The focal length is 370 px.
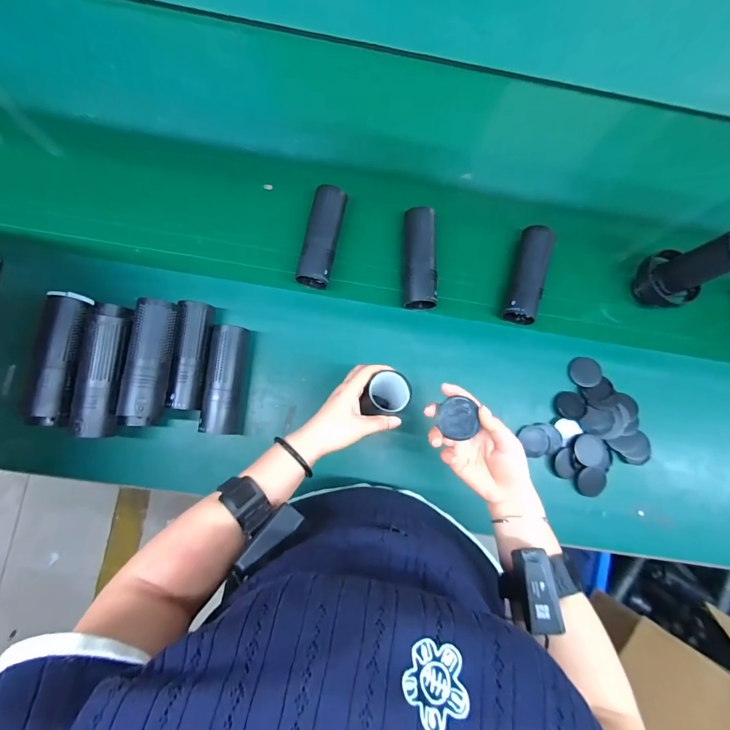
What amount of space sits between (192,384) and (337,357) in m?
0.227

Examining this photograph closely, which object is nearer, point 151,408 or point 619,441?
point 151,408

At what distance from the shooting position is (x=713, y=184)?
43.08 inches

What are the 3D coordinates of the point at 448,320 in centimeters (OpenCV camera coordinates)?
(14.5, -7.7, 64.0)

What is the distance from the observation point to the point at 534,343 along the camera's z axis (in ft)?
2.121

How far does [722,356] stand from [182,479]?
1.034 meters

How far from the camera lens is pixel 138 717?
0.167m

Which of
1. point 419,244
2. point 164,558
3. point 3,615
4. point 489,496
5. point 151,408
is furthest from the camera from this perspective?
point 3,615

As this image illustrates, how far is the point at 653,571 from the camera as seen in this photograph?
983 millimetres

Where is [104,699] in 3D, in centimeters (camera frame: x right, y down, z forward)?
(-12.4, 15.9, 17.6)

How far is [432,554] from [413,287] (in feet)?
1.314

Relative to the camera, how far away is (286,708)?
16.9cm

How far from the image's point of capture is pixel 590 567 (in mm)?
1001

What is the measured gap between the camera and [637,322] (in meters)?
0.774

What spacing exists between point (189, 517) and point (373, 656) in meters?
0.232

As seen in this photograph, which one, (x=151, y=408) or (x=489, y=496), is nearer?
(x=489, y=496)

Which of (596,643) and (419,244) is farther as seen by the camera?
(419,244)

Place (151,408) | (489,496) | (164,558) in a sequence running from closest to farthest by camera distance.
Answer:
(164,558) → (489,496) → (151,408)

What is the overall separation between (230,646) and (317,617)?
0.150ft

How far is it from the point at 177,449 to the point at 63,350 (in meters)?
0.207

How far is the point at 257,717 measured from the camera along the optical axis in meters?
0.166

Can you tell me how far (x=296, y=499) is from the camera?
0.501 metres

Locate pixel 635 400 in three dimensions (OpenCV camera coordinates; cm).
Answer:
(45.1, 6.0, 61.5)
